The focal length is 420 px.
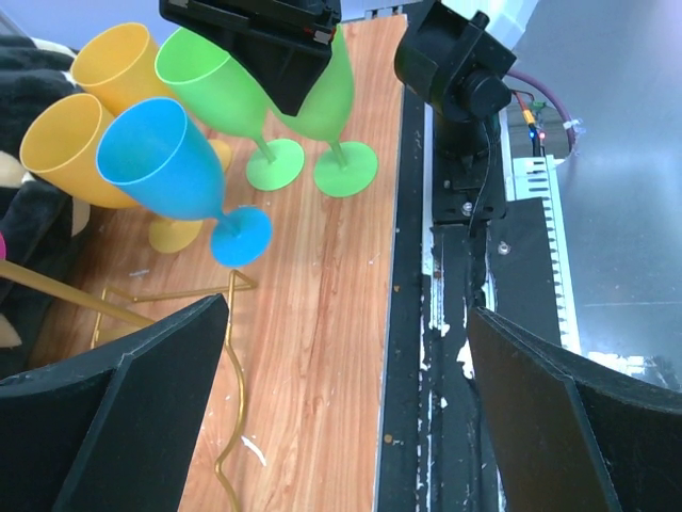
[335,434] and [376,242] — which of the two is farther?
[376,242]

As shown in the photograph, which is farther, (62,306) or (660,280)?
(62,306)

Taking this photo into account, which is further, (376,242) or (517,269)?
(376,242)

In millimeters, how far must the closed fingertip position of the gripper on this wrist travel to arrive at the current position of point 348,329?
246

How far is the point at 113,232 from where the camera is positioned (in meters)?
0.519

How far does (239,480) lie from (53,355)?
27.1 centimetres

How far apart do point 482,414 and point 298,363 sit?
0.544 feet

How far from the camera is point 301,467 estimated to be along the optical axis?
350 millimetres

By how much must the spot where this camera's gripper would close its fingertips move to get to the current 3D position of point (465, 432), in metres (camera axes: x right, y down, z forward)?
(0.095, 0.119, 0.181)

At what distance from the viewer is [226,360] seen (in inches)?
16.13

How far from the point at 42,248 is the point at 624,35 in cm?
66.2

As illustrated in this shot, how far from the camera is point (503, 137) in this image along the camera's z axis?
0.436m

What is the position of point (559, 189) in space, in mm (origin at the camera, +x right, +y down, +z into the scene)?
(203, -67, 396)

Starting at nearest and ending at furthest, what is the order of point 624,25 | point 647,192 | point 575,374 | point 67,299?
point 575,374 → point 67,299 → point 647,192 → point 624,25

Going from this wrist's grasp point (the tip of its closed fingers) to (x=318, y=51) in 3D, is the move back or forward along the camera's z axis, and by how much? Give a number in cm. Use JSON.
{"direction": "forward", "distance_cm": 10.7}

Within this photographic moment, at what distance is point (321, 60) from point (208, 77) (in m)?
0.119

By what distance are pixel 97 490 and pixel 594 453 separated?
0.297 feet

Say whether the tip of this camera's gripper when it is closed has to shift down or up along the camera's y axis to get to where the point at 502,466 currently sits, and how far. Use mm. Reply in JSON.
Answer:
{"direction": "down", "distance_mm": 38}

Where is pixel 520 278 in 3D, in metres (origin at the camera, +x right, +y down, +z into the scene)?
(0.154, 0.017, 0.368)

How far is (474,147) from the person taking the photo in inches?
16.09

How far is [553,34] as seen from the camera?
1.566 feet

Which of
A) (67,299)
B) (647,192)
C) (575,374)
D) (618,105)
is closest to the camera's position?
(575,374)

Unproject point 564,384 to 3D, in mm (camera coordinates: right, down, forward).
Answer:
(43, 25, 82)

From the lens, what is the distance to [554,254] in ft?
1.215

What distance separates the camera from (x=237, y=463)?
36.4cm

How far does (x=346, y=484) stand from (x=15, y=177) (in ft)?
1.379

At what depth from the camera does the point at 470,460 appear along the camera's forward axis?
322mm
